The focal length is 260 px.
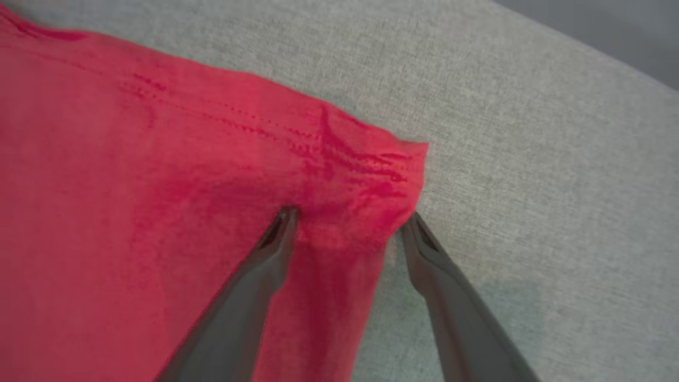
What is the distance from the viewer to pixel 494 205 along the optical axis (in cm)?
10.7

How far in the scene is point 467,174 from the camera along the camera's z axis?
0.352 feet

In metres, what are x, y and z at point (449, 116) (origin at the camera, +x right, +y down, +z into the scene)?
(0.046, -0.030, 0.107)

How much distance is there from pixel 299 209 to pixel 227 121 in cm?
4.2

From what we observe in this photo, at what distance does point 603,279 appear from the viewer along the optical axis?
0.350ft

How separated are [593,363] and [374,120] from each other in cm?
14.6

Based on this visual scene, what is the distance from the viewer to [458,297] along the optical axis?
6.6 centimetres

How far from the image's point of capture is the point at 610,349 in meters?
0.110

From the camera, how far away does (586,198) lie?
4.13 inches

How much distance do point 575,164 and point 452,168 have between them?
5.3cm

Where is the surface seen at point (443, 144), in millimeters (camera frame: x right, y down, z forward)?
(43, -19, 107)

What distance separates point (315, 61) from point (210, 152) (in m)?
0.054

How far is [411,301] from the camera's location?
4.01 inches

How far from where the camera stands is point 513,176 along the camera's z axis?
0.353 ft

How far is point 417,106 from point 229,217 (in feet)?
0.284

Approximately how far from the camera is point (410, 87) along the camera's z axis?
0.351ft

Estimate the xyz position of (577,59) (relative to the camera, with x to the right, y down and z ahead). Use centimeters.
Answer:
(10.7, -5.8, 11.1)

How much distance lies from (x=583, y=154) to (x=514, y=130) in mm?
32
